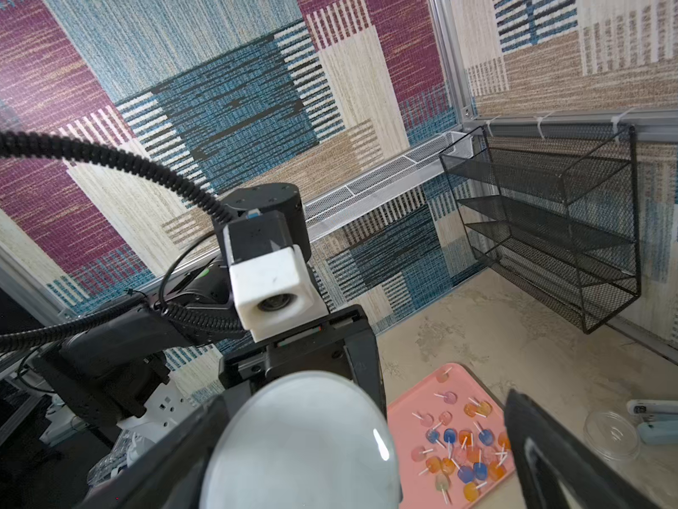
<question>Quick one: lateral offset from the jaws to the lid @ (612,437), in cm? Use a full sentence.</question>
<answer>The horizontal offset in the image from the tool tip to the lid @ (612,437) is 29.9 cm to the right.</answer>
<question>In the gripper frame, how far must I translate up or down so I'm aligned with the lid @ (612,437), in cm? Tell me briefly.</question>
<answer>You'd move 26.0 cm down.</answer>
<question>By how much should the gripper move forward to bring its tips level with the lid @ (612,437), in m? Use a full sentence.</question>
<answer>The approach-axis offset between the TCP and the lid @ (612,437) is 0.159 m.</answer>
